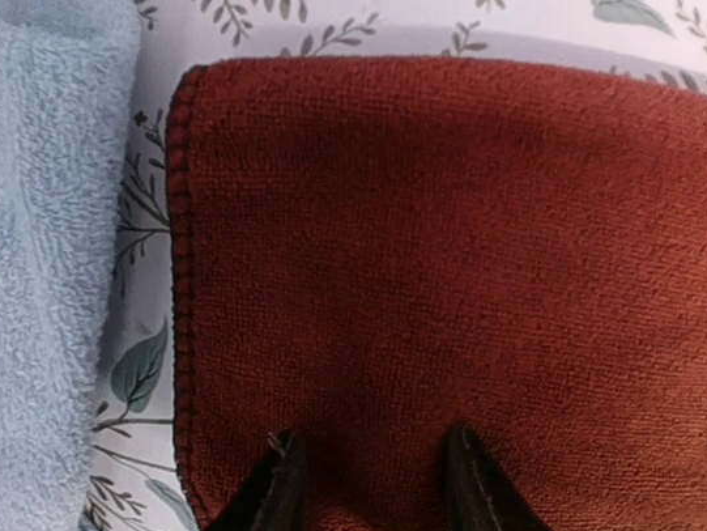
> To reach the towel located at column 540, row 255, how far do I go left or right, up or down, forward or back, in m? Positive means right and down and forward.
+0.033, -0.045, +0.012
> My camera shows the light blue cloth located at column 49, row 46; should I move up or down in this frame to point straight at it?
up
> does the gripper need to shift right to line up with the light blue cloth
No
> In the direction the fingers point, how far is the light blue cloth ahead of the jaws, in m?
0.019
